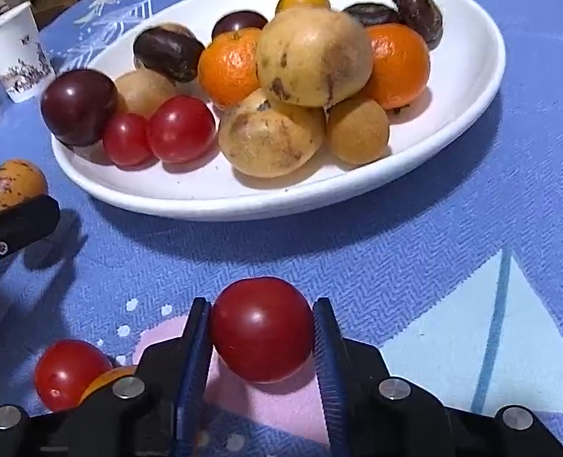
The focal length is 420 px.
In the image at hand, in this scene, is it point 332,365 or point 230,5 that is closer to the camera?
point 332,365

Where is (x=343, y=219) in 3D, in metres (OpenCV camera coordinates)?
(0.026, -0.003, 0.170)

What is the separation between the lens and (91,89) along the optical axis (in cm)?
17.6

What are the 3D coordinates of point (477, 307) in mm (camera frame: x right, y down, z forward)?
(69, 29, 133)

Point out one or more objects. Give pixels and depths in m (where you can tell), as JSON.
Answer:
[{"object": "white oval plate", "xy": [477, 71]}, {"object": "red tomato", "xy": [261, 330], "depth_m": 0.110}, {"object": "loose tomato", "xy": [69, 373], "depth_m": 0.122}]

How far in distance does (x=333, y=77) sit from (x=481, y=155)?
0.086 meters

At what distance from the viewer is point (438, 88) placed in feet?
0.648

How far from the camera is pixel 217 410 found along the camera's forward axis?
131mm

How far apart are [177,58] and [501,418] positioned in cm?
21.5

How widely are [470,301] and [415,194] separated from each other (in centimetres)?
5.4

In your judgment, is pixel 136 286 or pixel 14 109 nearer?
pixel 136 286

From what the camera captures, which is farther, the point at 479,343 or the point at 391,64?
the point at 391,64

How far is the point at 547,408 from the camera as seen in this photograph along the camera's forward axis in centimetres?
10.5

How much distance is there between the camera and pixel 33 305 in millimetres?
176

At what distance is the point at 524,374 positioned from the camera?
0.115 meters

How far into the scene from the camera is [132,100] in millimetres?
205

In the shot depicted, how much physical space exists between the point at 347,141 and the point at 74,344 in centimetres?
12.7

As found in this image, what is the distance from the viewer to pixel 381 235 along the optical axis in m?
0.161
